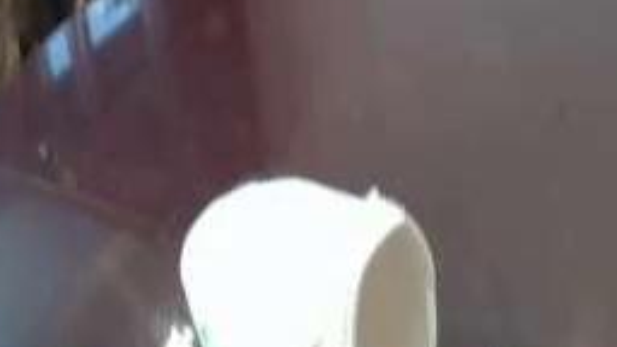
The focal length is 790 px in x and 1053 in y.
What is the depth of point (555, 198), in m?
0.36
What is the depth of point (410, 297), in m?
0.23
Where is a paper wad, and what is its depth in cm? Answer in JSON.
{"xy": [312, 319], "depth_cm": 22.9}
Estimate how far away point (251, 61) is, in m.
0.50
